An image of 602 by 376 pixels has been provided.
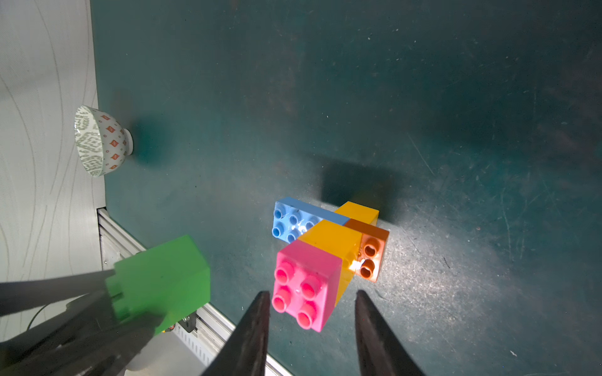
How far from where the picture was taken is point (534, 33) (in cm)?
13.8

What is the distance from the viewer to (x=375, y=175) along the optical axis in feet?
0.655

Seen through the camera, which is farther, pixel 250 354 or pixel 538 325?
pixel 538 325

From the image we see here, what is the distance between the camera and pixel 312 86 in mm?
219

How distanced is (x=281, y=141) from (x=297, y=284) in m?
0.168

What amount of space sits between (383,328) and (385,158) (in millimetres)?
147

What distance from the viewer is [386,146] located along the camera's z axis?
0.192m

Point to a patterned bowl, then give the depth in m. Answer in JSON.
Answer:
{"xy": [97, 140], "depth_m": 0.360}

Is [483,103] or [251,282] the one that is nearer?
[483,103]

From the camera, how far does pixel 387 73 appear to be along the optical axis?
18.3cm

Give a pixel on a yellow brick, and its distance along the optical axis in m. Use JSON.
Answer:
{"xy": [333, 237], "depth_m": 0.140}

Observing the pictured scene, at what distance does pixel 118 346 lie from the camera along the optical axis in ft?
0.314

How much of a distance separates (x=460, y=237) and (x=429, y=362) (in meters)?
0.120

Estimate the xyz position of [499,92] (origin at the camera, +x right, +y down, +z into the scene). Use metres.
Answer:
(0.138, -0.061, 0.150)

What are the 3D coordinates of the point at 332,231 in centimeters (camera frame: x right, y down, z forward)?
(1.9, 3.0, 14.8)

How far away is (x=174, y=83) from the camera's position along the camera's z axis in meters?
0.331

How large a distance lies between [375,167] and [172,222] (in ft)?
1.225

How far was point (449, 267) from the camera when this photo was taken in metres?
0.180

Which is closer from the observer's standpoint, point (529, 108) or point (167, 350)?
point (529, 108)
